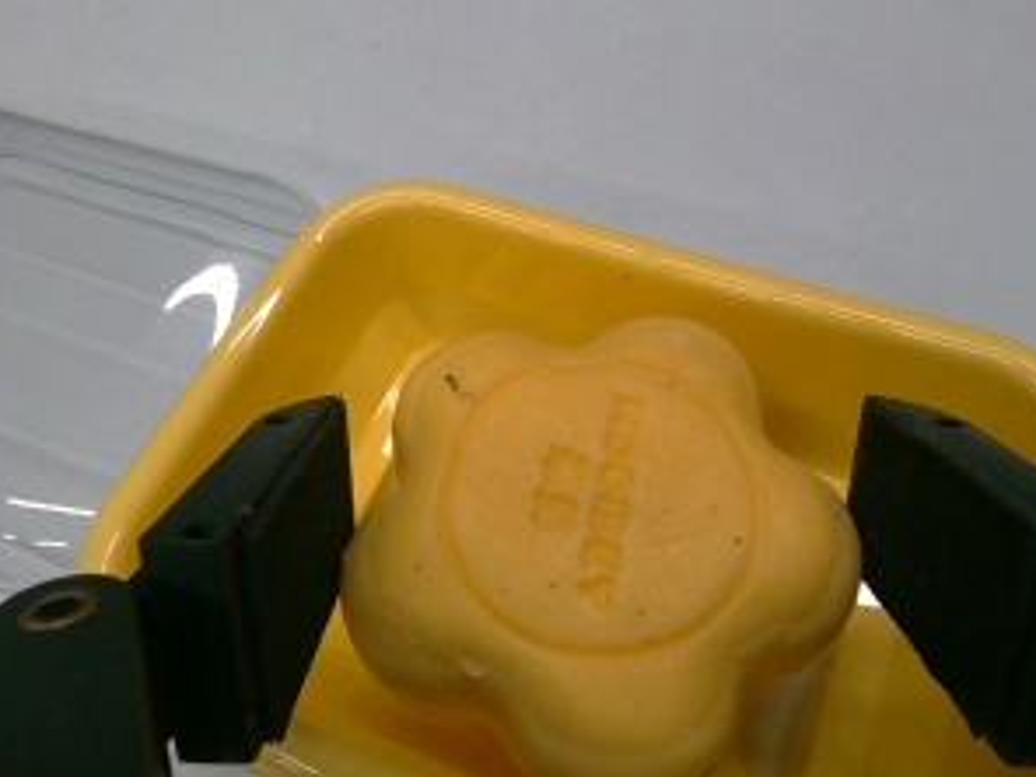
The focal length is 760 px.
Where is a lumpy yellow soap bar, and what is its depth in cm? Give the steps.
Location: (603, 554)
Endpoints: (411, 375), (744, 690)
Span in the image = √((744 − 411)² + (690 − 375)²) = 458 px
Actual span ≈ 5.7 cm
Distance from the camera = focal length × actual span ÷ span in the image = 760 × 5.7 ÷ 458 = 9.5 cm
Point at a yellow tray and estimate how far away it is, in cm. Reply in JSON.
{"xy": [428, 264], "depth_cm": 13.7}
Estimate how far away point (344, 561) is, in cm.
8.4
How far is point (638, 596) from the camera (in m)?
0.084
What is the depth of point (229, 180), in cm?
18.8
